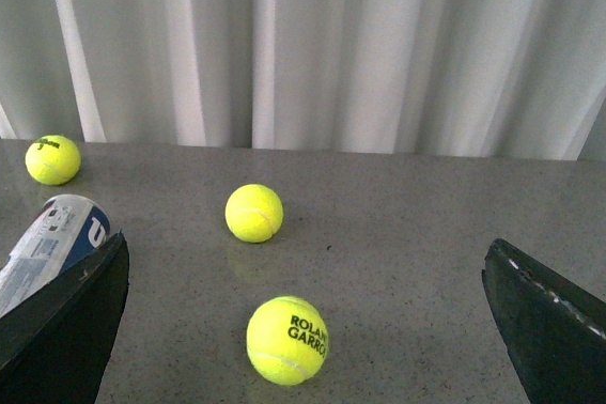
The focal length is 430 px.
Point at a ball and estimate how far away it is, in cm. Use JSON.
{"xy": [286, 328], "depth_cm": 32.9}
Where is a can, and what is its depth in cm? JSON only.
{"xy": [70, 228], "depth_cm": 41.9}
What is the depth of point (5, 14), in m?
0.620
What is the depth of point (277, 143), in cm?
71.0
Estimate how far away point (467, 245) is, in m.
0.519
